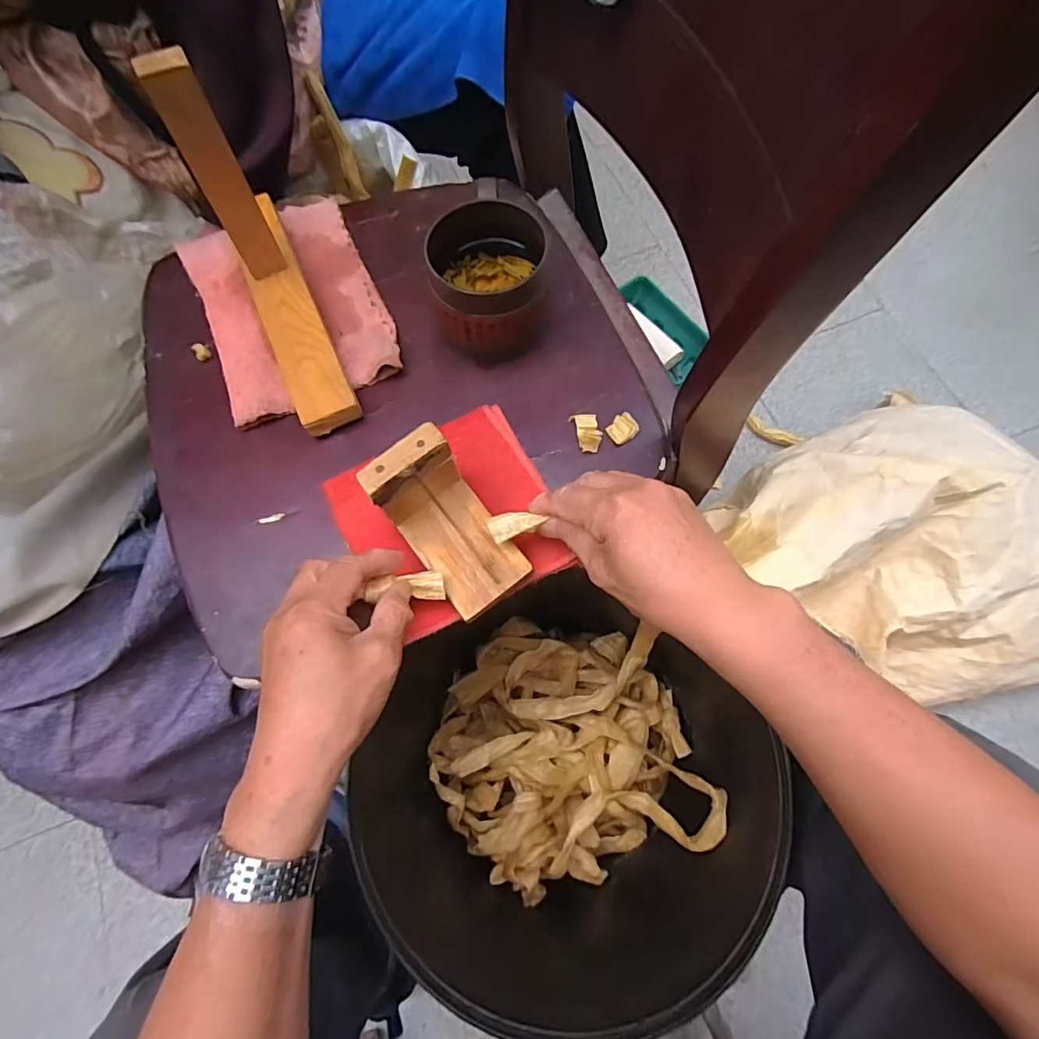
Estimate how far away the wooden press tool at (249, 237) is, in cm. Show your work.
Edges: (161, 48), (340, 426)
Actual span across the view ≈ 30.9 cm
Span in pixels = √((340 − 161)² + (426 − 48)²) = 418 px
Focal length ≈ 520 px
Distance from the camera = focal length × actual span / span in pixels = 520 × 30.9 / 418 = 38.4 cm
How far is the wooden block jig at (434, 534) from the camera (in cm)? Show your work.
Edges: (391, 446), (500, 596)
Actual span across the view ≈ 12.5 cm
Span in pixels = √((500 − 391)² + (596 − 446)²) = 185 px
Distance from the camera = focal length × actual span / span in pixels = 520 × 12.5 / 185 = 35.1 cm
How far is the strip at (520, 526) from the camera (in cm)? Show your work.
Edges: (493, 538), (549, 517)
Actual span across the view ≈ 4.1 cm
Span in pixels = √((549 − 493)² + (538 − 517)²) = 60 px
Distance from the camera = focal length × actual span / span in pixels = 520 × 4.1 / 60 = 35.5 cm
